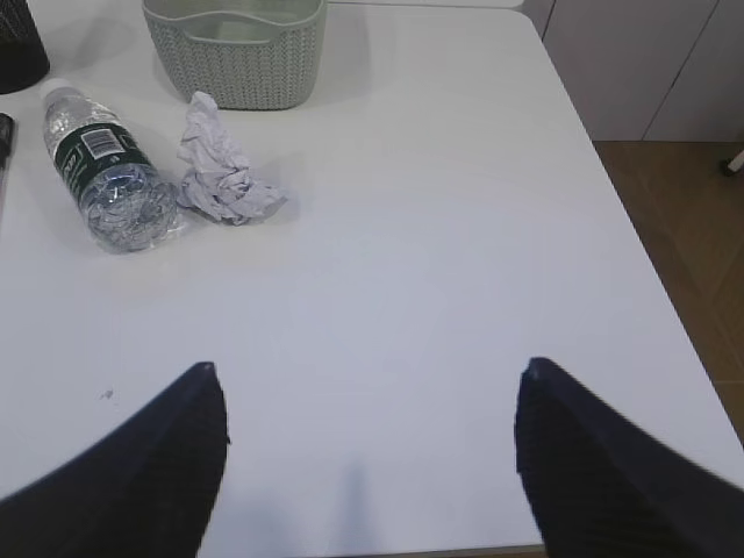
Tell me if the green basket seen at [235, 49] is further right than the fingers. True or false?
Answer:
False.
In the gripper frame, where vertically is the green basket compared with the gripper's line of pointing?
Answer:
In the wrist view, the vertical jog that puts the tool tip in line with the green basket is 3.4 centimetres up.
Fingertips: closer than 80 centimetres to the crumpled waste paper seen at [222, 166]? True or false?
Answer:
True.
